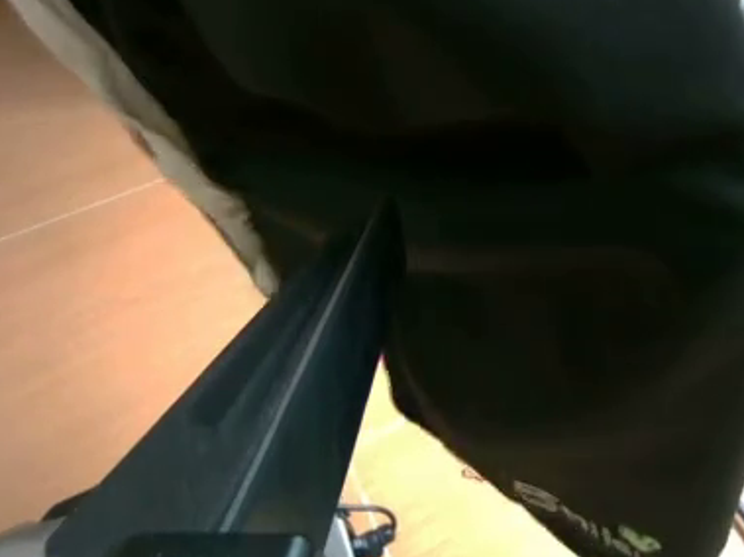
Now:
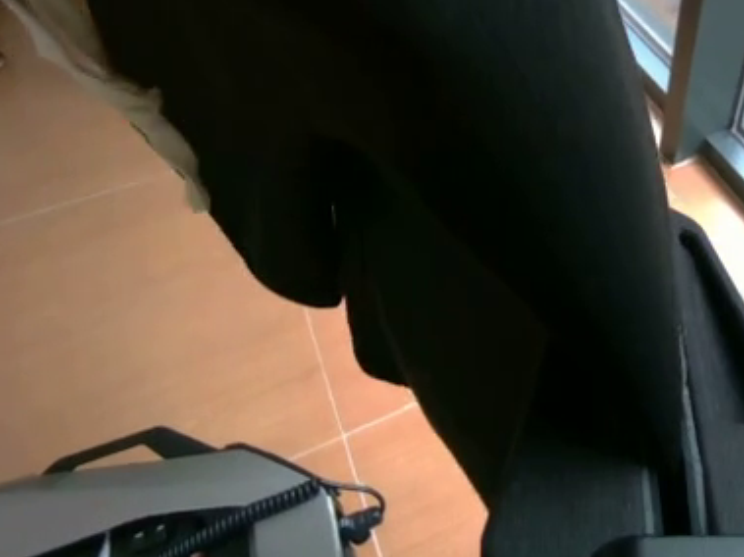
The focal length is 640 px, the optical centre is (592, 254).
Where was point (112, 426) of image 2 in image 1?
[101, 460]
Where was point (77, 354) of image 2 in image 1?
[50, 392]
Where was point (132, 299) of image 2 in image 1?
[100, 329]
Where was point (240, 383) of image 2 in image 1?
hidden
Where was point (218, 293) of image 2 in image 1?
[191, 313]
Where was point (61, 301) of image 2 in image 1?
[24, 339]
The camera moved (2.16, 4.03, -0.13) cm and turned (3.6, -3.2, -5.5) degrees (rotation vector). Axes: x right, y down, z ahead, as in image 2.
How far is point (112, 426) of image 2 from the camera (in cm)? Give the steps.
Match in image 1: (101, 460)
Lens distortion: too large to triangulate
Depth by eye ≈ 99.9 cm
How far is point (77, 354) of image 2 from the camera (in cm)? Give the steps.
Match in image 1: (50, 392)
Lens distortion: too large to triangulate
Depth by eye ≈ 106.6 cm
